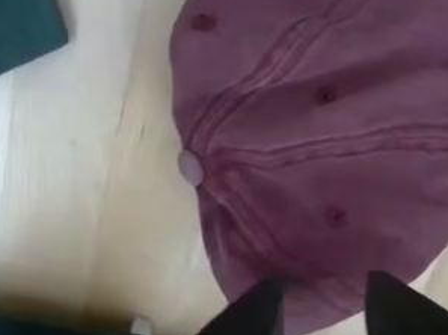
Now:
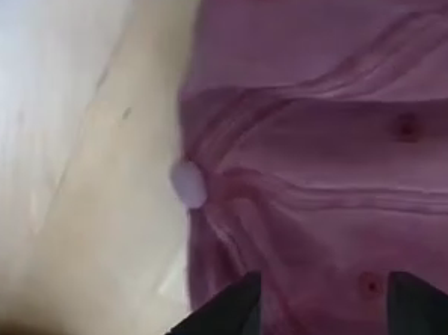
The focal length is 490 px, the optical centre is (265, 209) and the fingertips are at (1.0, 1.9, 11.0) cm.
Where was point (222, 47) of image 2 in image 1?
[188, 68]
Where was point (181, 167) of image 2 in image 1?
[183, 156]
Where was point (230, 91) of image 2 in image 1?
[204, 98]
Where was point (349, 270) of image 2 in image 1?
[316, 208]
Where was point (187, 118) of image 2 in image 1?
[180, 123]
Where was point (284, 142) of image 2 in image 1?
[245, 123]
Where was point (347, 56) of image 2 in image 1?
[264, 54]
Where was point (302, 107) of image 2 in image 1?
[256, 98]
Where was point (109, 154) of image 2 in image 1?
[135, 162]
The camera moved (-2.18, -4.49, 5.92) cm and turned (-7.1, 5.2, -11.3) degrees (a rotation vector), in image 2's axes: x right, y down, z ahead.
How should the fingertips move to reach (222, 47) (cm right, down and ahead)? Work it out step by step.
In image 1: (188, 68)
Lens distortion: small
With the camera's turn undone = (188, 68) rotated by (7.1, -5.2, 11.3) degrees = (175, -21)
Parallax in y = -21 - 47 = -68 px
Pixels from centre = -21 - 209 = -230 px
Depth = (focal length * move down - pixels from centre * move ahead) / parallax = (490 * (-4.49) - (-230) * 5.92) / (-68) = (-2200.1 - (-1361.6)) / (-68) = -838.5 / (-68) = 12.3 cm
Right of the camera = (x - centre x) * depth / focal length = (222 - 265) * 12.3 / 490 = -1.1 cm
Down from the camera = (y - centre y) * depth / focal length = (47 - 209) * 12.3 / 490 = -4.1 cm
Offset = (right, down, depth) - fingertips = (-1.1, -4.1, 12.3) - (1.0, 1.9, 11.0) = (-2.1, -6.0, 1.3) cm
Between the fingers? no
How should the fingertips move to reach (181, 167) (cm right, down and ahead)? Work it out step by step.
In image 1: (183, 156)
Lens distortion: small
With the camera's turn undone = (183, 156) rotated by (7.1, -5.2, 11.3) degrees = (153, 72)
Parallax in y = 72 - 167 = -95 px
Pixels from centre = 72 - 209 = -137 px
Depth = (focal length * move down - pixels from centre * move ahead) / parallax = (490 * (-4.49) - (-137) * 5.92) / (-95) = (-2200.1 - (-811.04)) / (-95) = -1389.06 / (-95) = 14.6 cm
Right of the camera = (x - centre x) * depth / focal length = (181 - 265) * 14.6 / 490 = -2.5 cm
Down from the camera = (y - centre y) * depth / focal length = (167 - 209) * 14.6 / 490 = -1.3 cm
Offset = (right, down, depth) - fingertips = (-2.5, -1.3, 14.6) - (1.0, 1.9, 11.0) = (-3.5, -3.2, 3.6) cm
Between the fingers? no
